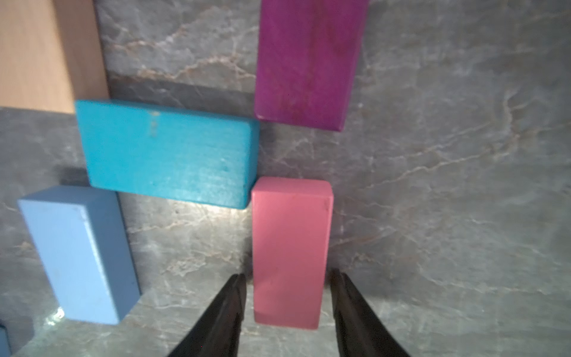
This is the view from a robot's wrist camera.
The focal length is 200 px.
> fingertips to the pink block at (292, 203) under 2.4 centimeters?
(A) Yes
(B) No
B
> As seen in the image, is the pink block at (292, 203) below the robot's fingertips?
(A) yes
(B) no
B
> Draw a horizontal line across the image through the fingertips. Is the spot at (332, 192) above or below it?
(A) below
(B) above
B
